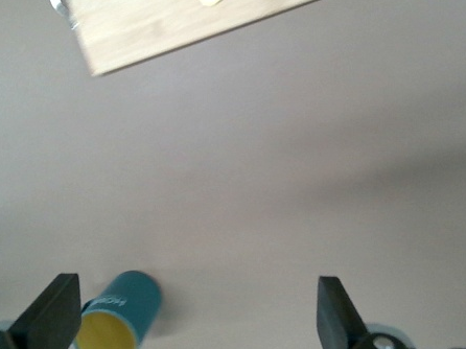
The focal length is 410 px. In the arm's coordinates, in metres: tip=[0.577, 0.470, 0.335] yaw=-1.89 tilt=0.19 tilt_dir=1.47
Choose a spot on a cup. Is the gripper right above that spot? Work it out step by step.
Cup: at (117, 319)
Going straight down, the gripper lands at: (270, 143)
Error right in the image ≈ -0.182 m
Error up in the image ≈ -0.213 m
Image right, in the arm's axes = (cos(yaw), sin(yaw)) = (cos(-1.89), sin(-1.89)) = (-0.314, -0.949)
Image up, in the arm's axes = (-sin(yaw), cos(yaw)) = (0.949, -0.314)
Move = error right × image right + error up × image up = -0.182 × (-0.314, -0.949) + (-0.213) × (0.949, -0.314) = (-0.145, 0.240) m
New position = tip + move = (0.577, 0.470) + (-0.145, 0.240) = (0.432, 0.710) m
Length of the move = √((-0.145)² + 0.240²) = 0.280 m
Lined up (within 0.02 m)? 0.280 ≥ 0.02, so no
